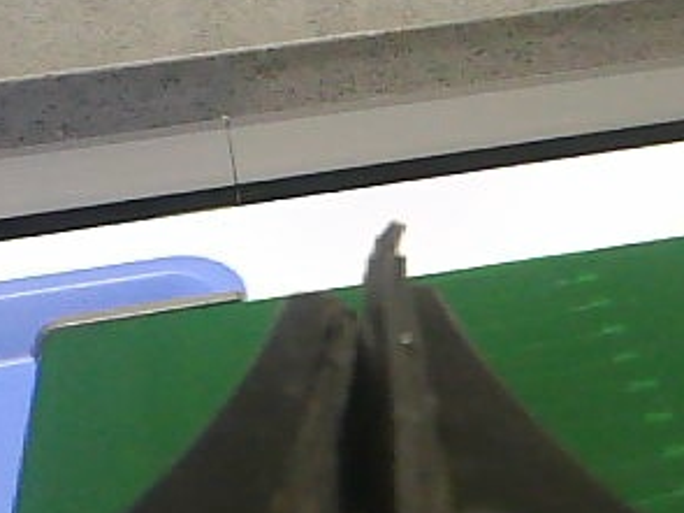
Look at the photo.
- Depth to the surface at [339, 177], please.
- Around 63.0 cm.
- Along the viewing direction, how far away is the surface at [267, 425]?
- Around 9.2 cm.
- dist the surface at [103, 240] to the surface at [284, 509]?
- Around 54.2 cm.
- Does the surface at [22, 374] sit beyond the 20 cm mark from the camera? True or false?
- True.
